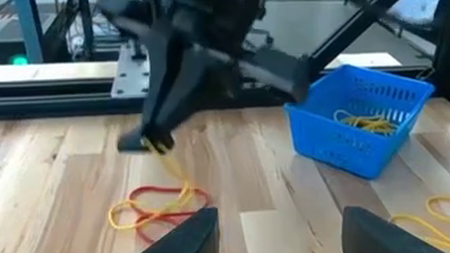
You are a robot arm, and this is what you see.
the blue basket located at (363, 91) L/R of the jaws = Right.
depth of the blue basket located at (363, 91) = 0.524 m.
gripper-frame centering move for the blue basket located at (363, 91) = Right 0.131 m / down 0.052 m.
